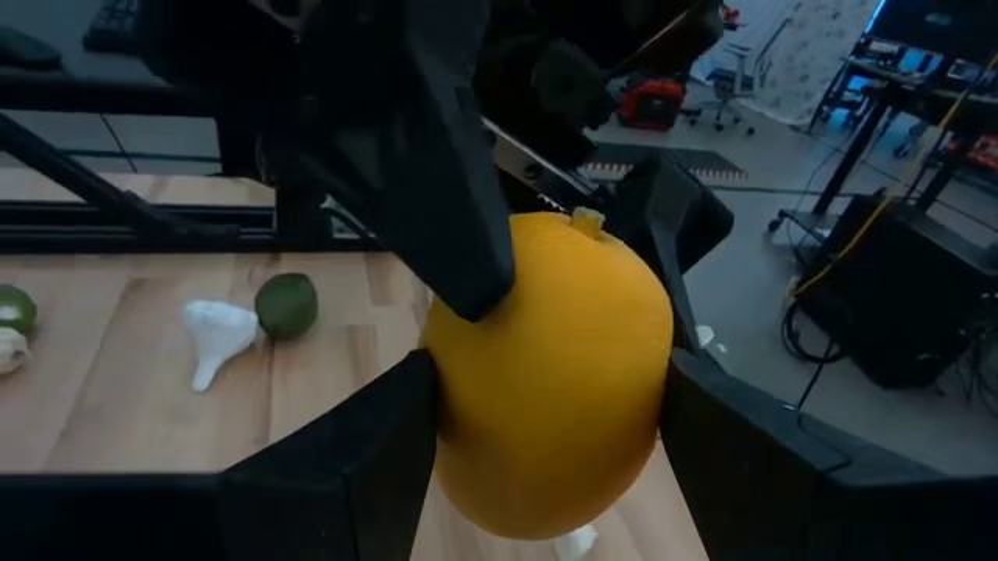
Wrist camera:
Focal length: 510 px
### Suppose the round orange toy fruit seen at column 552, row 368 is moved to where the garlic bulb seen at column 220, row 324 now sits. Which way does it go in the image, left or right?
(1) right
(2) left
2

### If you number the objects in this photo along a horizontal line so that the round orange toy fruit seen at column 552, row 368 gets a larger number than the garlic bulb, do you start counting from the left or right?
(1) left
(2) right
1

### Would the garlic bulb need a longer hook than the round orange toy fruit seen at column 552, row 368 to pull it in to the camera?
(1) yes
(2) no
1

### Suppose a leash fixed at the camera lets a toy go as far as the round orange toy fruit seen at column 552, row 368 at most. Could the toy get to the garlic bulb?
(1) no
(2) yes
1

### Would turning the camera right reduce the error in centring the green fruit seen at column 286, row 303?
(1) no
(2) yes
1

